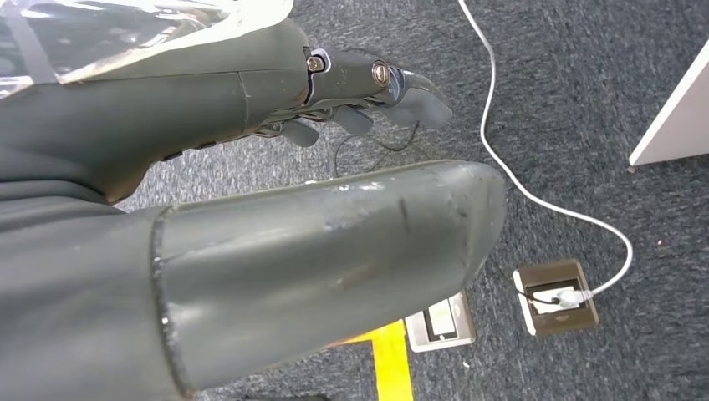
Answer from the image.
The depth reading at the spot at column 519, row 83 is 0.764 meters.
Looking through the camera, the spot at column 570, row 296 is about 0.626 meters away.
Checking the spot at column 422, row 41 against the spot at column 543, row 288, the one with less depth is the spot at column 543, row 288.
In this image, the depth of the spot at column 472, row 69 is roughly 0.793 meters.
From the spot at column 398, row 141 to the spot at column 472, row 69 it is 0.234 meters.
